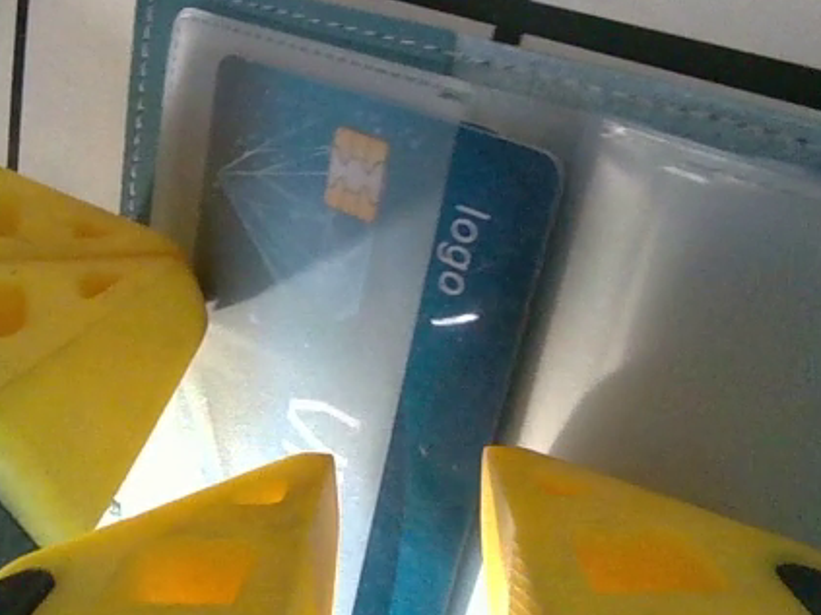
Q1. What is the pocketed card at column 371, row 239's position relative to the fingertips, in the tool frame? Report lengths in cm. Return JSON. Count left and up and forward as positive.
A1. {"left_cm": 0.4, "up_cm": 2.4, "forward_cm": 1.9}

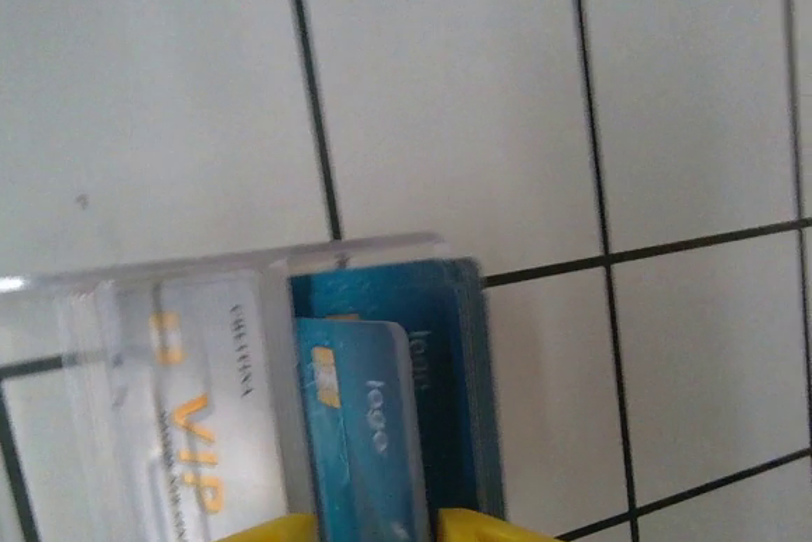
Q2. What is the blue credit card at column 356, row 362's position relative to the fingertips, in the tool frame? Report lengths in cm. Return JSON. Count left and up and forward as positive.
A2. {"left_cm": 0.3, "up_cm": 2.4, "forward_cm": 1.8}

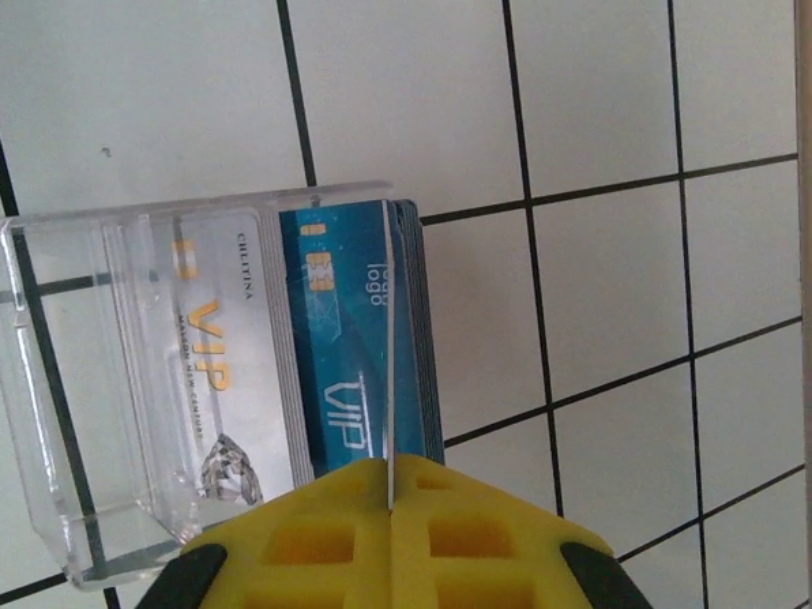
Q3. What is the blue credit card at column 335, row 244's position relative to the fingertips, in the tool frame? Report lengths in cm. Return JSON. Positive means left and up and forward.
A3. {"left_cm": 1.3, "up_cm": 1.7, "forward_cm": 6.9}

